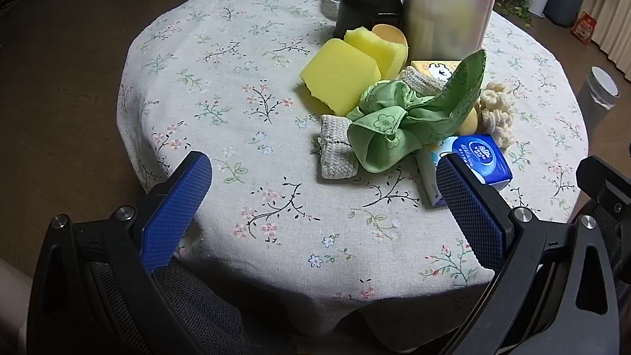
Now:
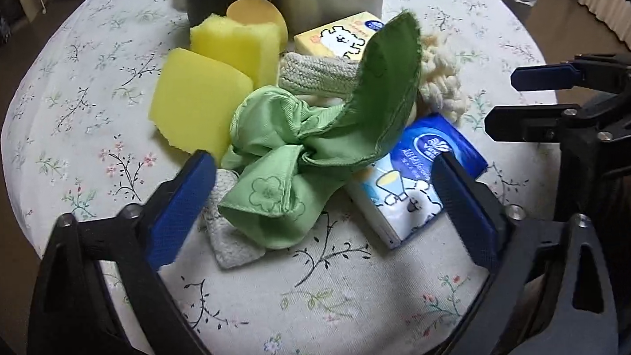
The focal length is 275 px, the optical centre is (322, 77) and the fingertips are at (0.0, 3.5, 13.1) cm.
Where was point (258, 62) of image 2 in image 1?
[389, 66]
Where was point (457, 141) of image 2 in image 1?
[497, 156]
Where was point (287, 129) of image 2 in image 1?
[401, 101]
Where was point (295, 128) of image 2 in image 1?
[406, 102]
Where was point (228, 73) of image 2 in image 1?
[371, 64]
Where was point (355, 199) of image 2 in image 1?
[421, 167]
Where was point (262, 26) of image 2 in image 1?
[397, 45]
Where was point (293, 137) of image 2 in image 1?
[404, 106]
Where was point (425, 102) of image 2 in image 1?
[484, 123]
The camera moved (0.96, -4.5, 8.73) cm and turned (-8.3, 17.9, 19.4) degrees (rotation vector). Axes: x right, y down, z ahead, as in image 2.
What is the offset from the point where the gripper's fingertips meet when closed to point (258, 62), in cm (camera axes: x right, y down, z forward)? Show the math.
In image 1: (389, 66)
Lens distortion: small
Corrected for the turn = (389, 66) rotated by (8.3, -17.9, -19.4) degrees = (290, 19)
Shift in y = 19 - 62 = -43 px
Pixels from centre = 19 - 77 = -58 px
Depth = (focal length * move down - pixels from centre * move ahead) / shift = (275 * (-4.5) - (-58) * 8.73) / (-43) = (-1237.5 - (-506.34)) / (-43) = -731.16 / (-43) = 17.0 cm
Right of the camera = (x - centre x) * depth / focal length = (258 - 322) * 17.0 / 275 = -4.0 cm
Down from the camera = (y - centre y) * depth / focal length = (62 - 77) * 17.0 / 275 = -0.9 cm
Offset = (right, down, depth) - fingertips = (-4.0, -0.9, 17.0) - (0.0, 3.5, 13.1) = (-4.0, -4.4, 3.9) cm
Between the fingers? no
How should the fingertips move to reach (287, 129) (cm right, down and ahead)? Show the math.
In image 1: (401, 101)
Lens distortion: small
Corrected for the turn = (401, 101) rotated by (8.3, -17.9, -19.4) degrees = (311, 49)
Shift in y = 49 - 129 = -80 px
Pixels from centre = 49 - 77 = -28 px
Depth = (focal length * move down - pixels from centre * move ahead) / shift = (275 * (-4.5) - (-28) * 8.73) / (-80) = (-1237.5 - (-244.44)) / (-80) = -993.06 / (-80) = 12.4 cm
Right of the camera = (x - centre x) * depth / focal length = (287 - 322) * 12.4 / 275 = -1.6 cm
Down from the camera = (y - centre y) * depth / focal length = (129 - 77) * 12.4 / 275 = 2.3 cm
Offset = (right, down, depth) - fingertips = (-1.6, 2.3, 12.4) - (0.0, 3.5, 13.1) = (-1.6, -1.2, -0.7) cm
Between the fingers? maybe
